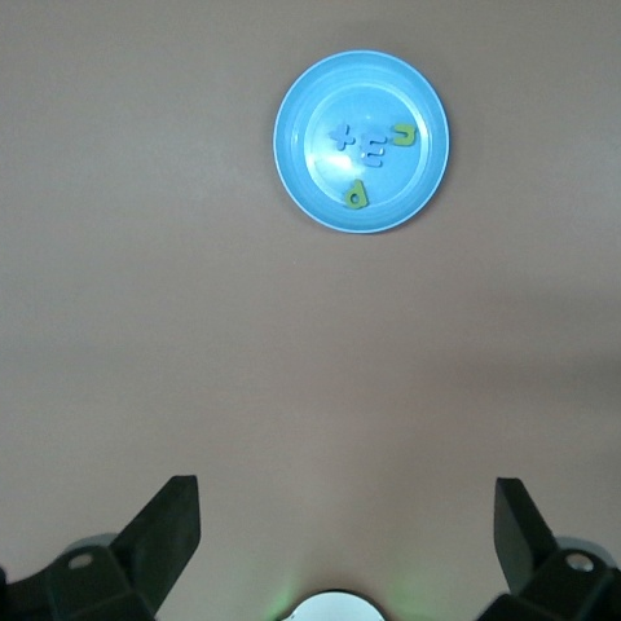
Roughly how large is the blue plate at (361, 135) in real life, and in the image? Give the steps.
Physical size ≈ 19.9 cm
Opposite edges: (361, 51), (361, 232)
Size in the image = 232 - 51 = 181 px
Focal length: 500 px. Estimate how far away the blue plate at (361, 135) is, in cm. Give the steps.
Distance = focal length * physical size / size in the image = 500 * 19.9 / 181 = 55.0 cm
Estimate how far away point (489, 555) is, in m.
0.68
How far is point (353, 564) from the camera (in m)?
0.69
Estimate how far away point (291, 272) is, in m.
0.62
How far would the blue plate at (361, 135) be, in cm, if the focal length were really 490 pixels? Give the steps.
Distance = focal length * physical size / size in the image = 490 * 19.9 / 181 = 53.9 cm
